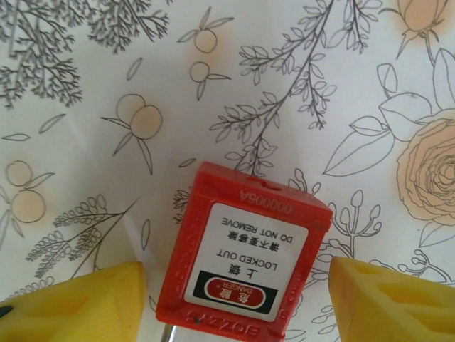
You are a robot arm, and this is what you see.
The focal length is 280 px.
Query: Find the gripper displacement, left-right and up-down in the camera view, that aligns it with the red padlock.
Result: right: 0.2 in, then up: 1.0 in
Query: Give me the range from the camera to the red padlock.
Result: around 2.9 in
